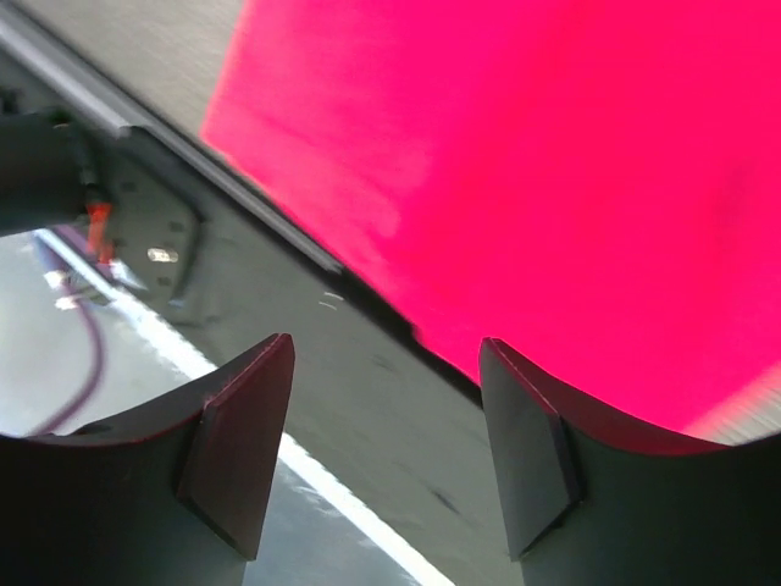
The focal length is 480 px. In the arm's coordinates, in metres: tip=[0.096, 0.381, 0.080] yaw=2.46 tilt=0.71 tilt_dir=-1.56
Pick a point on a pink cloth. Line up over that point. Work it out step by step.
Pink cloth: pixel (546, 173)
Spot straight below the gripper: (457, 292)
Gap right in the image ~ 0.032 m
Gap up in the image ~ 0.050 m
Image right, in the arm's axes = (cos(yaw), sin(yaw)) = (cos(2.46), sin(2.46)) = (-0.777, 0.630)
Image up, in the arm's axes = (-sin(yaw), cos(yaw)) = (-0.630, -0.777)
Move = gap right * image right + gap up * image up = 0.032 * (-0.777, 0.630) + 0.050 * (-0.630, -0.777) = (-0.056, -0.019) m
Target = tip + move = (0.096, 0.381) + (-0.056, -0.019) = (0.040, 0.362) m
Distance to move = sqrt((-0.056)**2 + (-0.019)**2) = 0.059 m
Already lined up (within 0.02 m)? 0.059 >= 0.02, so no
